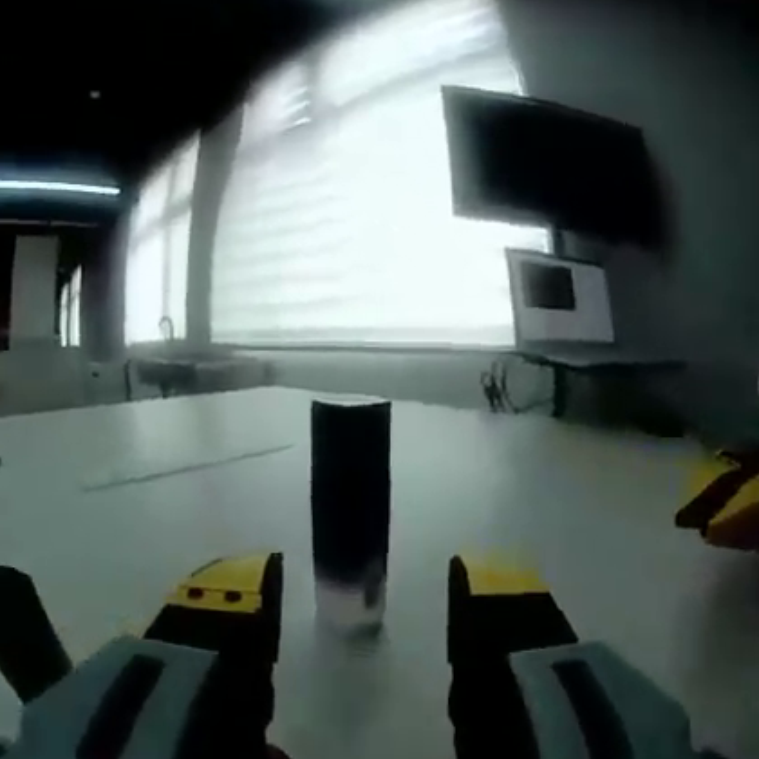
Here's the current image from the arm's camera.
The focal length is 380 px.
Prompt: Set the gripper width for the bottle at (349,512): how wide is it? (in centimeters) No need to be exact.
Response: 4 centimeters

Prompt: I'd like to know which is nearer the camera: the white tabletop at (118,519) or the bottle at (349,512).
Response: the bottle

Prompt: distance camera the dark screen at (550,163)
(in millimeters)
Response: 682 millimeters

